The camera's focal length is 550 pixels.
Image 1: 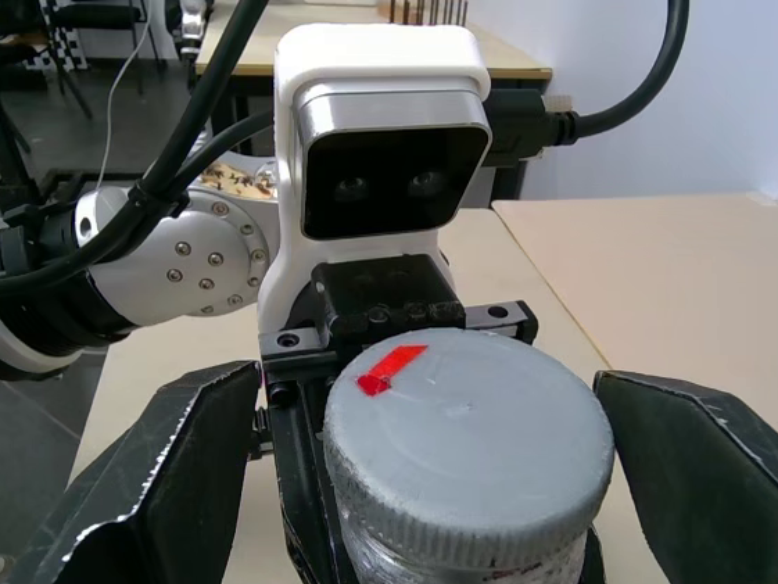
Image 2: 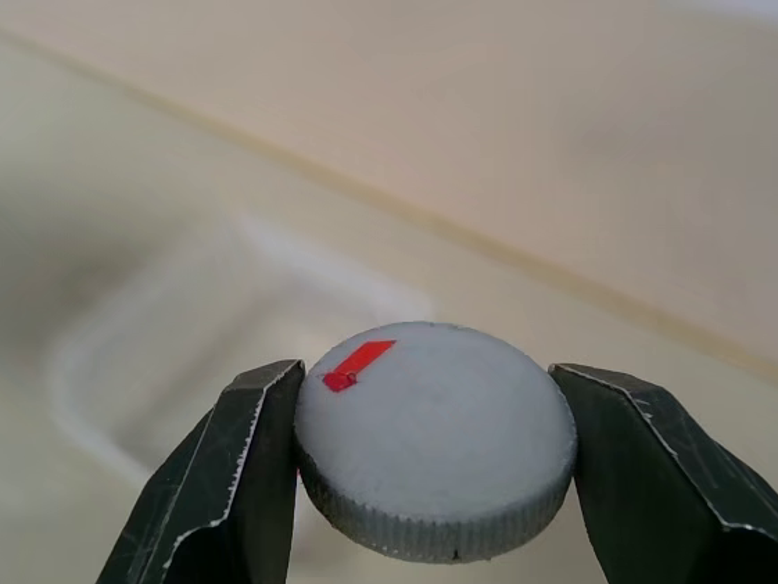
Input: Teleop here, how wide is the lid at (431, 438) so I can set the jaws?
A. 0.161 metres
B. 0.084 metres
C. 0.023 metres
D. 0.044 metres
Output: D
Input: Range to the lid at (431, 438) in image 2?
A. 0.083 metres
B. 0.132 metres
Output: A
